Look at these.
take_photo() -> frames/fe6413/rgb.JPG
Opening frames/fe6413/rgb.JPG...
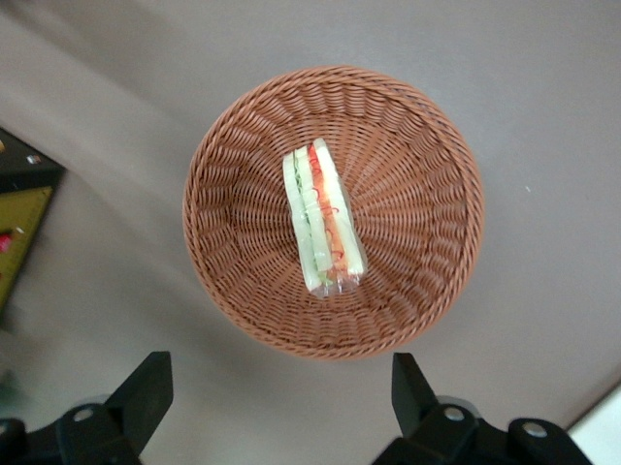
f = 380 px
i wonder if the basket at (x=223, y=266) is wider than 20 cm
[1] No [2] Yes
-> [2] Yes
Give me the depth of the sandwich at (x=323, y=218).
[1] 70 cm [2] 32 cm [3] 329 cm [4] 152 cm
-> [2] 32 cm
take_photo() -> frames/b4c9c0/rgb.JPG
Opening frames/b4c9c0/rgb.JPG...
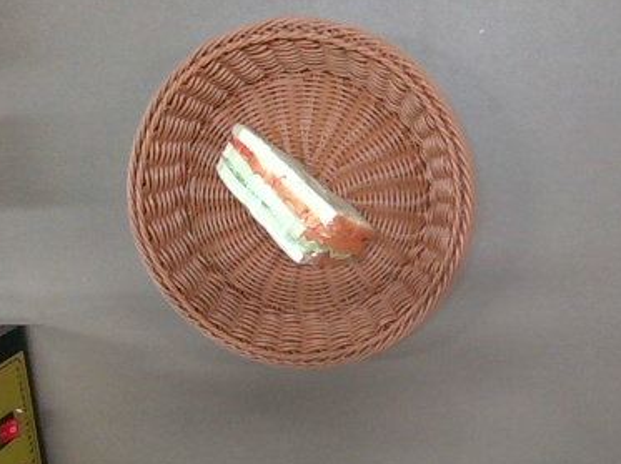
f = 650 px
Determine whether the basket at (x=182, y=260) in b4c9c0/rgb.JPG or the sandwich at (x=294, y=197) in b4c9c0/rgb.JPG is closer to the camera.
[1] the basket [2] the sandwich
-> [2] the sandwich
